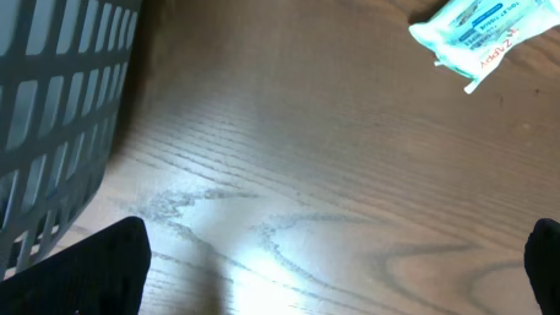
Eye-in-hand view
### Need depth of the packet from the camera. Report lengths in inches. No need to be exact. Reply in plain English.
13 inches.

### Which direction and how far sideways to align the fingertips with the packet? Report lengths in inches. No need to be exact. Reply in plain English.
It comes to 6 inches to the right.

